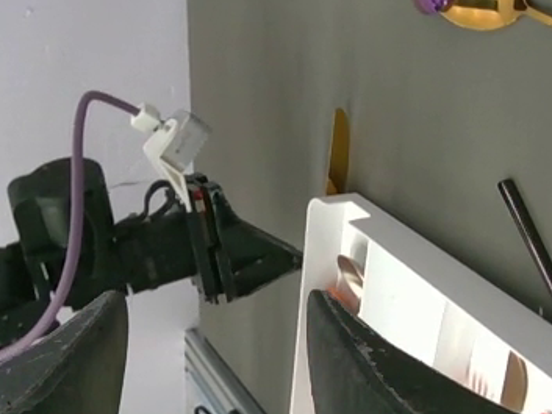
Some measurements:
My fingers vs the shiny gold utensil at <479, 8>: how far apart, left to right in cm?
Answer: right by 14.2cm
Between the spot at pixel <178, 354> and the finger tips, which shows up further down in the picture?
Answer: the spot at pixel <178, 354>
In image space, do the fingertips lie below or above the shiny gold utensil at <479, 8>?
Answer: below
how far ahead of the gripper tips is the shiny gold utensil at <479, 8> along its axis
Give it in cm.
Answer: 22.5cm
